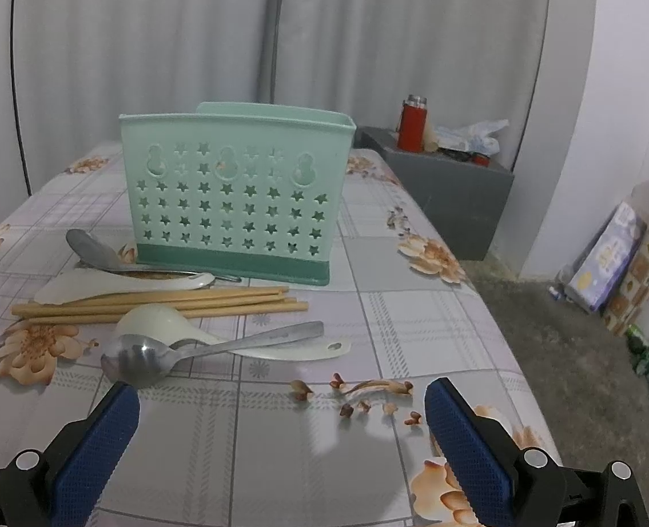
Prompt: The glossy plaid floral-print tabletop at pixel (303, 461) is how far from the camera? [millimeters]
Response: 178 millimeters

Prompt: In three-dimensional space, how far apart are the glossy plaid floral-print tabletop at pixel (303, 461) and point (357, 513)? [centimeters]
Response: 4.4 centimeters

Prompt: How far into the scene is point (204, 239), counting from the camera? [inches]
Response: 11.5 inches

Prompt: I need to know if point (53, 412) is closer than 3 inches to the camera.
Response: no

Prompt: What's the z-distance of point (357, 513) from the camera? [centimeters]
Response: 15.4 centimeters

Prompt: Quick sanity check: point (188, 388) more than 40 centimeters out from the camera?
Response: no

